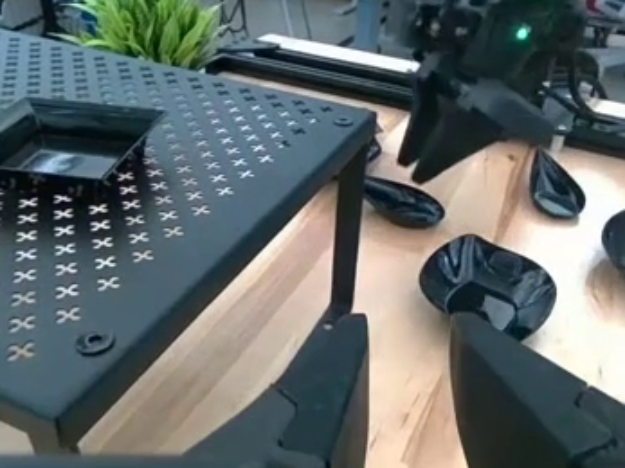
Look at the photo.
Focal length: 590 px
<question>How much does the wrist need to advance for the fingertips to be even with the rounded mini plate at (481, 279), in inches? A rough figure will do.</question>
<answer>around 10 in</answer>
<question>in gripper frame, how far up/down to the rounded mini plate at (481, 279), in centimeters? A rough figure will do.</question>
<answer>down: 10 cm</answer>
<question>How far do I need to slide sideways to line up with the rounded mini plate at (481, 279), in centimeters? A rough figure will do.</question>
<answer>right: 7 cm</answer>
